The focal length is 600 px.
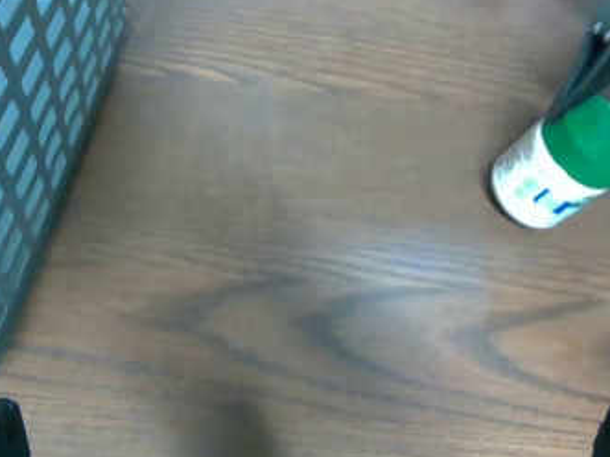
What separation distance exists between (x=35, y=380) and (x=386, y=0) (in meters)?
0.451

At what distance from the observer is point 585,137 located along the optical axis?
0.377m

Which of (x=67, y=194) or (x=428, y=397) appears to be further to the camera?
(x=67, y=194)

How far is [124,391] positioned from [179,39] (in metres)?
0.310

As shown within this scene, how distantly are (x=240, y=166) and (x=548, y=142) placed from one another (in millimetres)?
223

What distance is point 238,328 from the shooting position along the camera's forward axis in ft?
1.316

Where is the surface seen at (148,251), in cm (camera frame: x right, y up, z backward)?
(-11.1, -1.6, -42.3)

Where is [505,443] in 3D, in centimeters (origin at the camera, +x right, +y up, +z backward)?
(12.8, -13.7, -38.0)

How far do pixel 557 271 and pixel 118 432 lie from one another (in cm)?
32.6

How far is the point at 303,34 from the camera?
545 mm

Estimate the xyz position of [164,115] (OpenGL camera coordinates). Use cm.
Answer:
(-11.4, 9.2, -48.4)

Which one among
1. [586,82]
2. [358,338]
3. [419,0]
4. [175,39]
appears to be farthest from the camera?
[419,0]

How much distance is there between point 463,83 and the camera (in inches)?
20.98

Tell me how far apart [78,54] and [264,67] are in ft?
0.579

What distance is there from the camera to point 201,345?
1.292 feet

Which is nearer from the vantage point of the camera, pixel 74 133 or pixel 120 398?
pixel 120 398

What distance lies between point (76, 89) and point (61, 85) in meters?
0.029

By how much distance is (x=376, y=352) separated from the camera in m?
0.402

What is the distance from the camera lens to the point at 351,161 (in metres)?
0.479

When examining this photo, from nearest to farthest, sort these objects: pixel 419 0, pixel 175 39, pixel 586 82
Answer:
pixel 586 82
pixel 175 39
pixel 419 0

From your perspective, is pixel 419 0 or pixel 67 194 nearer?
pixel 67 194

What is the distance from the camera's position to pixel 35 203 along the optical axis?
14.23 inches

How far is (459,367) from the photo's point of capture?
0.403 m
